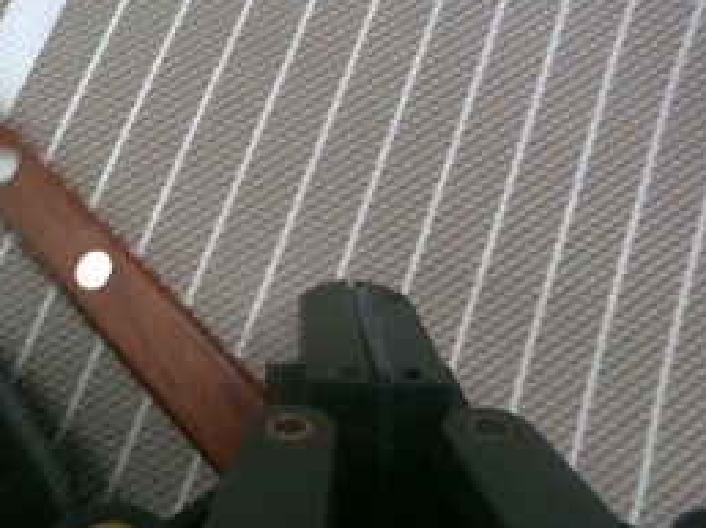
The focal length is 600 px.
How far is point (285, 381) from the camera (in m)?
0.082
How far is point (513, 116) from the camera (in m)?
0.121
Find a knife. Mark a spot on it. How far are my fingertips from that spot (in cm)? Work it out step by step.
Where the fingertips would meet: at (341, 329), depth ~ 11.2 cm
Knife: at (113, 307), depth ~ 9.1 cm
Ahead = object depth - fingertip depth = 9.1 - 11.2 = -2.1 cm
Right of the fingertips ~ -3.6 cm
Down from the fingertips ~ -0.5 cm
Distance = sqrt(ahead**2 + right**2 + down**2) = sqrt((-2.1)**2 + (-3.6)**2 + (-0.5)**2) = 4.2 cm
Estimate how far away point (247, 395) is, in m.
0.084
